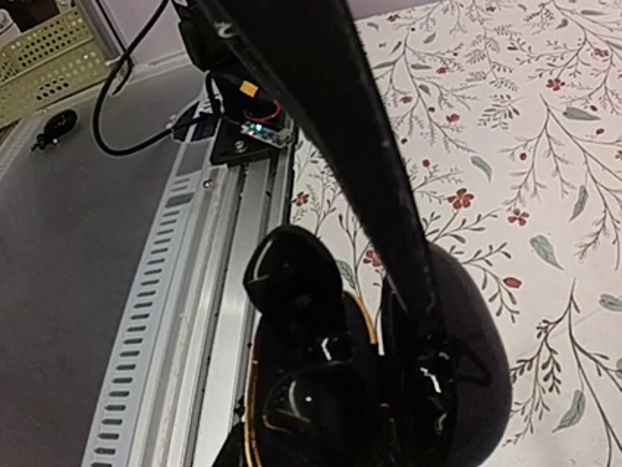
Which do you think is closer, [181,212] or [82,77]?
[181,212]

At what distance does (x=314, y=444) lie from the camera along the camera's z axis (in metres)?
0.07

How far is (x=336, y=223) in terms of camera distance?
0.37 m

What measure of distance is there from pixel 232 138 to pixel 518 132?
0.26 meters

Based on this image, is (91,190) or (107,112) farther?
(107,112)

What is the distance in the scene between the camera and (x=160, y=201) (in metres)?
0.46

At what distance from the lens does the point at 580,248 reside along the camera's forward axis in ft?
0.95

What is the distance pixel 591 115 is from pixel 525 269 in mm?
168

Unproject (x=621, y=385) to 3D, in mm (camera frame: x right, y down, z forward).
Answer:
(166, 86, 227)

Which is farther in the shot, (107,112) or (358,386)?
(107,112)

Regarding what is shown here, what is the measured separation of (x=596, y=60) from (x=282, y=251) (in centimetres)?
44.9

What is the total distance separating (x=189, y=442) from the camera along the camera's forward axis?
0.938ft

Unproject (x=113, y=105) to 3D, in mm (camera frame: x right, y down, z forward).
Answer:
(-281, -178, 655)

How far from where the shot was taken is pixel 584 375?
9.41 inches

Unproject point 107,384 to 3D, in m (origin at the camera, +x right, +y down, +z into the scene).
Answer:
(-0.147, 0.112, 0.334)

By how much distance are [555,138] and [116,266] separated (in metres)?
0.38

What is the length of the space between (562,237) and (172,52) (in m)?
0.61

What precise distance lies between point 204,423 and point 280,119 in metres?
0.29

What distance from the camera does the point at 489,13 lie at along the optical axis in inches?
20.40

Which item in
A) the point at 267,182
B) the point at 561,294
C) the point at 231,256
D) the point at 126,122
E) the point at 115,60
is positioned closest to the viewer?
the point at 561,294

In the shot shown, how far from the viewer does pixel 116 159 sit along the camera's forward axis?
1.788 feet

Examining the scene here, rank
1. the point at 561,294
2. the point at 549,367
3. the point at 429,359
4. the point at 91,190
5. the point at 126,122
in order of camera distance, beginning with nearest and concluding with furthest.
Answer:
1. the point at 429,359
2. the point at 549,367
3. the point at 561,294
4. the point at 91,190
5. the point at 126,122

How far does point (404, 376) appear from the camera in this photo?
78 millimetres
